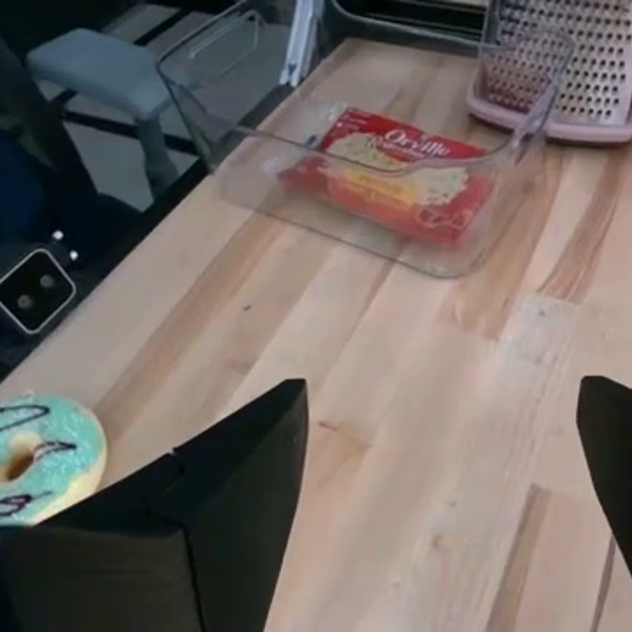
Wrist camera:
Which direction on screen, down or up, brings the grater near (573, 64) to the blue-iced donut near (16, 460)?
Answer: down
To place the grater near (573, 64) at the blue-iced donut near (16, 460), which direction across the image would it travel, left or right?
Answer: left
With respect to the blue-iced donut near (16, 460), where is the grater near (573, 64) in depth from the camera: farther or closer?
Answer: farther
